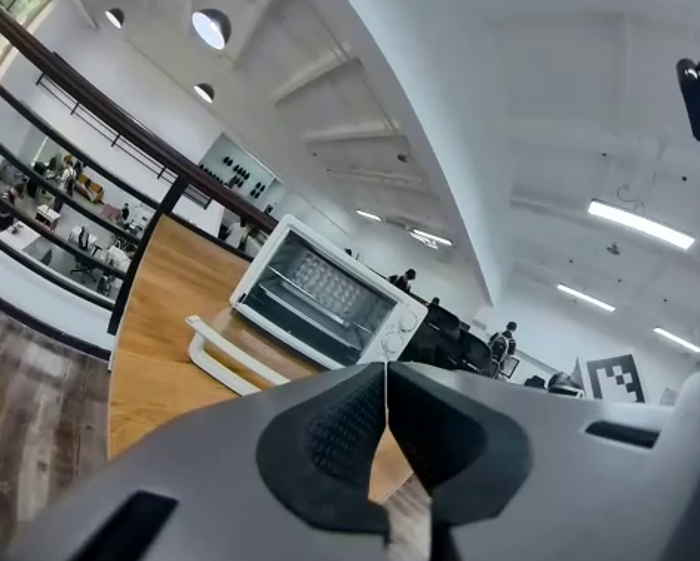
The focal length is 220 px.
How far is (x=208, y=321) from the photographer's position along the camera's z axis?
41.5 cm

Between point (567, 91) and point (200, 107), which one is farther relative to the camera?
point (200, 107)

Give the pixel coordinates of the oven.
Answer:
(318, 290)

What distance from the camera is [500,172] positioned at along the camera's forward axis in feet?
7.86

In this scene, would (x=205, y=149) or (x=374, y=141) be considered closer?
(x=374, y=141)

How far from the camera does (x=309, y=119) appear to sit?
4.73m

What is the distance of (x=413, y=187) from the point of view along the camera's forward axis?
178.25 inches

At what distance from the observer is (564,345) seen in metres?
3.46

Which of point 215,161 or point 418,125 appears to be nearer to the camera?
point 418,125

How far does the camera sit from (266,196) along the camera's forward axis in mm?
6155

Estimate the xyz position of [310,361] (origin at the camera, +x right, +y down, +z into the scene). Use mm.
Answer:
(-96, 195, 536)

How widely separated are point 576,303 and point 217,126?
31.021ft

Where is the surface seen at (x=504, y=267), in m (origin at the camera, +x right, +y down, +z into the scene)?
(3.379, -0.217, 4.220)

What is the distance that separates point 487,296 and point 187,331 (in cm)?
501.0

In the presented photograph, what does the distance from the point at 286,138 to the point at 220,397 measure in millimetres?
6669

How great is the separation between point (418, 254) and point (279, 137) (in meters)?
5.04

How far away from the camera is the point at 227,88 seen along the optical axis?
3962 millimetres

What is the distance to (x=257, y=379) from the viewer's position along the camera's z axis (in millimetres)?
366
